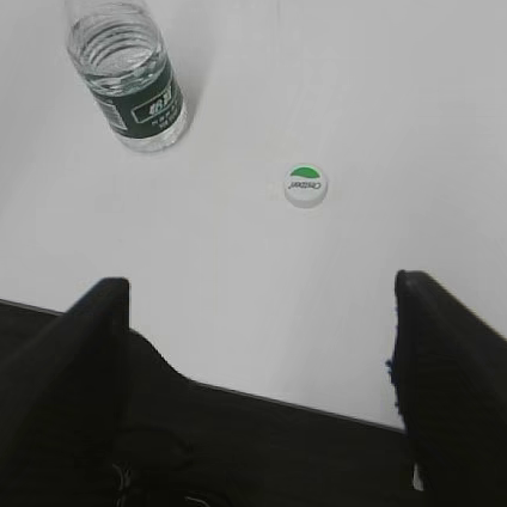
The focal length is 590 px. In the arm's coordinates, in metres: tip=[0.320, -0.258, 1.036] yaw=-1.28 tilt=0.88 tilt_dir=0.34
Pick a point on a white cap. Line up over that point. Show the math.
White cap: pixel (306, 184)
Where the gripper would land: (289, 465)
Offset right in the image ≈ 0.022 m
Offset up in the image ≈ 0.162 m
Image right, in the arm's axes = (cos(yaw), sin(yaw)) = (cos(-1.28), sin(-1.28)) = (0.287, -0.958)
Image up, in the arm's axes = (-sin(yaw), cos(yaw)) = (0.958, 0.287)
Move = offset right × image right + offset up × image up = 0.022 × (0.287, -0.958) + 0.162 × (0.958, 0.287) = (0.162, 0.025) m
Goal = tip + move = (0.320, -0.258) + (0.162, 0.025) = (0.482, -0.233) m
Distance to move = √(0.162² + 0.025²) = 0.164 m
Lined up before the move (within 0.02 m)? 0.164 ≥ 0.02, so no
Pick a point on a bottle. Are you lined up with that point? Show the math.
Bottle: pixel (115, 43)
Where the gripper would land: (289, 465)
Offset right in the image ≈ -0.093 m
Offset up in the image ≈ 0.212 m
Image right, in the arm's axes = (cos(yaw), sin(yaw)) = (cos(-1.28), sin(-1.28)) = (0.287, -0.958)
Image up, in the arm's axes = (-sin(yaw), cos(yaw)) = (0.958, 0.287)
Move = offset right × image right + offset up × image up = -0.093 × (0.287, -0.958) + 0.212 × (0.958, 0.287) = (0.176, 0.150) m
Goal = tip + move = (0.320, -0.258) + (0.176, 0.150) = (0.496, -0.108) m
Distance to move = √(0.176² + 0.150²) = 0.231 m
Lined up (within 0.02 m)? 0.231 ≥ 0.02, so no
